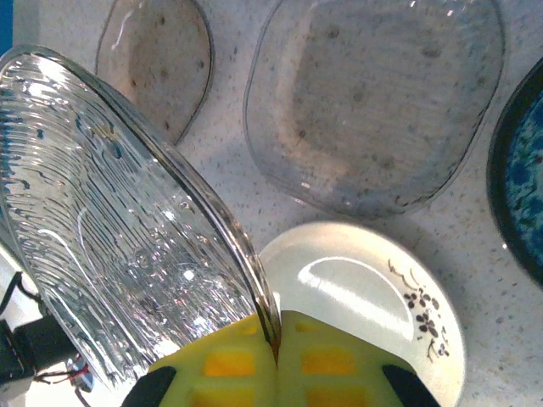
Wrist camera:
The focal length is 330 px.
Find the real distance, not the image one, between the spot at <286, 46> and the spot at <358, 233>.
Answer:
137 mm
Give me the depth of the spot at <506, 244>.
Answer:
159 mm
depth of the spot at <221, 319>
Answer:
119 mm
